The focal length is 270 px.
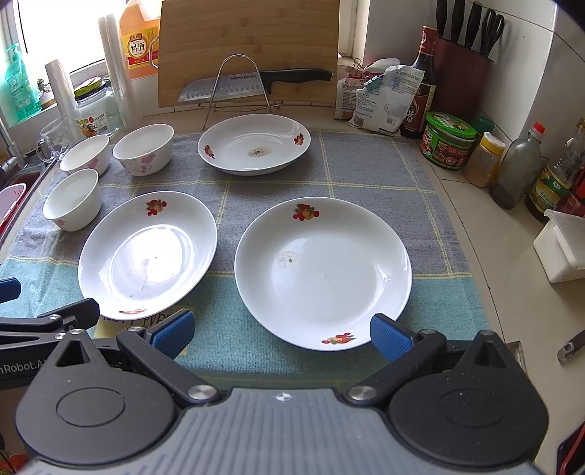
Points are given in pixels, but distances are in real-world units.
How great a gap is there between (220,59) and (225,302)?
0.42 metres

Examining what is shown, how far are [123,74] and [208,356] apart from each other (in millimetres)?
556

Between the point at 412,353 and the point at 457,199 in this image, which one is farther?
the point at 457,199

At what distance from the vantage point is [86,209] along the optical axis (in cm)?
29.8

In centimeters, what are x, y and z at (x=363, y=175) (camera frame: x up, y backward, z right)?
(11.0, -38.8, 12.2)

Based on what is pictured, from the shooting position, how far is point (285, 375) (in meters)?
0.22

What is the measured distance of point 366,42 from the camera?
41.4cm

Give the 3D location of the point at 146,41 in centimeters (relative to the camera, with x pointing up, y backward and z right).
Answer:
(43.7, -39.2, -29.0)

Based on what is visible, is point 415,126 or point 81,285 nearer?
point 81,285

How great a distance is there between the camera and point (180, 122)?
0.50 meters

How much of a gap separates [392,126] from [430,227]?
228 mm

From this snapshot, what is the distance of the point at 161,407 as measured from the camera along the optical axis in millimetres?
45

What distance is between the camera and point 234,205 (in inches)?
13.65

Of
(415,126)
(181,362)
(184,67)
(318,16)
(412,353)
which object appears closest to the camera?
(412,353)

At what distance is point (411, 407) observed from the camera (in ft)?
0.15

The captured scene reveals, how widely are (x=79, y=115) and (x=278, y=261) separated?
0.53 m

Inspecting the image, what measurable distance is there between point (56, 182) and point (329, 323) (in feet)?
1.82

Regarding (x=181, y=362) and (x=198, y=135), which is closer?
(x=181, y=362)

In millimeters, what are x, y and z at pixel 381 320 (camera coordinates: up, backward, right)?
(-33, -114, 45)

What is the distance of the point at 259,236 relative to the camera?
0.29 meters

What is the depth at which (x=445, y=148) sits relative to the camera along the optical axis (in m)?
0.39

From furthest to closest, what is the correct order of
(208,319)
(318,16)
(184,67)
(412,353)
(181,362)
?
(184,67) > (318,16) > (208,319) > (181,362) > (412,353)

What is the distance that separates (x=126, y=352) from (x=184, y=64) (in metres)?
0.52
